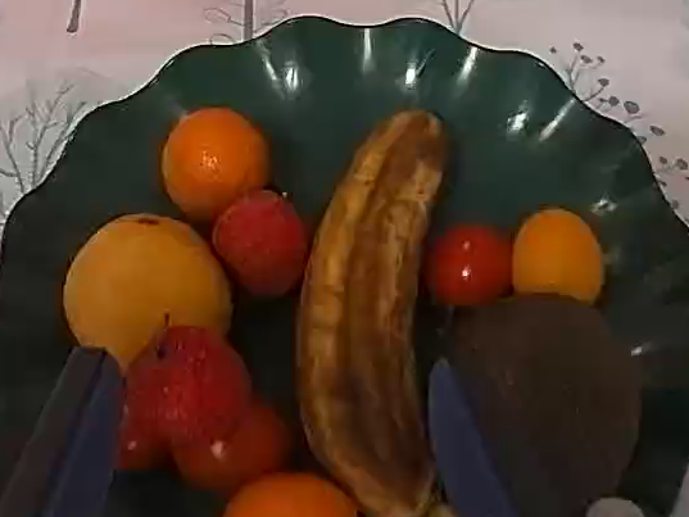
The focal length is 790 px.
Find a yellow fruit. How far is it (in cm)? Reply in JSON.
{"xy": [140, 277], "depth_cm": 22.8}
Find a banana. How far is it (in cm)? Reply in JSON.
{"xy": [353, 335], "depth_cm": 21.8}
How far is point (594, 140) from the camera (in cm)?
26.5
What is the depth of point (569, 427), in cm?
18.3
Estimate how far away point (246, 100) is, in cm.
30.2
